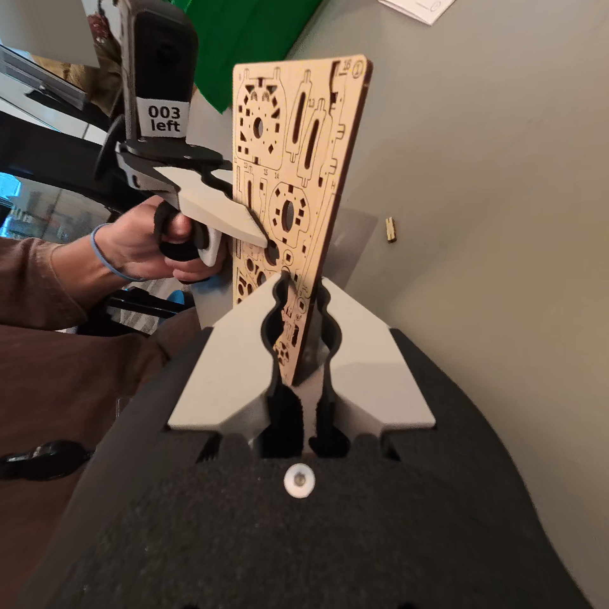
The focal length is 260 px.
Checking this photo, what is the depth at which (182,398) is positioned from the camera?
2.74 inches

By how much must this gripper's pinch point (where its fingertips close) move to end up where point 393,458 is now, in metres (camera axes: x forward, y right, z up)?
(-0.091, 0.022, -0.052)

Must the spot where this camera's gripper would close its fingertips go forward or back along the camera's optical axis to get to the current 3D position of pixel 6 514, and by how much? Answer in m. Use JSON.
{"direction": "forward", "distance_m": 0.029}

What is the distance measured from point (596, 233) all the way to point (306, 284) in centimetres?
11.9

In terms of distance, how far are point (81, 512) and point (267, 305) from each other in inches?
2.94

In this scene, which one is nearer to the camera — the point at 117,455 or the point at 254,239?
the point at 117,455

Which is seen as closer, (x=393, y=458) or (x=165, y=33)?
(x=393, y=458)

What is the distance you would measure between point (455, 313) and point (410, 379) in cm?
6.5

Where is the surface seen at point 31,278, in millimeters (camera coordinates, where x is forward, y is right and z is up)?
(291, -312, 29)

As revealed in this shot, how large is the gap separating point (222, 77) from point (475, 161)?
12.56 inches

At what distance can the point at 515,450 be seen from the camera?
96mm

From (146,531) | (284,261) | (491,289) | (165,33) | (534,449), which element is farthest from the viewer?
(165,33)

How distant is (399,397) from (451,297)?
7.7cm

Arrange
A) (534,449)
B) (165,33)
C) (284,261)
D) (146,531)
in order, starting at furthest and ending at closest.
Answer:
(165,33), (284,261), (534,449), (146,531)

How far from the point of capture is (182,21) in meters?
0.168

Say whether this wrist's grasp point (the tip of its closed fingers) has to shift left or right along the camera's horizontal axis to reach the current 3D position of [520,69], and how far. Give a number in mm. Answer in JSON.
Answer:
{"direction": "right", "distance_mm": 113}

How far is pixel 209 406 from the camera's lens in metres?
0.067

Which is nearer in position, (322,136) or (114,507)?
(114,507)

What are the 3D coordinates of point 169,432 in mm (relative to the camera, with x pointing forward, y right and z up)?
(62, -33, -31)

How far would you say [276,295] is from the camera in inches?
4.50

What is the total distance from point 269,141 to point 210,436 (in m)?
0.136

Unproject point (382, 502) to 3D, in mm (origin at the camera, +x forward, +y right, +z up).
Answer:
(47, 14, -36)

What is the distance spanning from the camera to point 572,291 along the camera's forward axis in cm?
9.8

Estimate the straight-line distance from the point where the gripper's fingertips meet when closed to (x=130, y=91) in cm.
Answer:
19.2

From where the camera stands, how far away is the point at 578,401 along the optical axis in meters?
0.090

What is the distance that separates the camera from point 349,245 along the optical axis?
6.86 inches

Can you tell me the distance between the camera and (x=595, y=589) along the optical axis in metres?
0.077
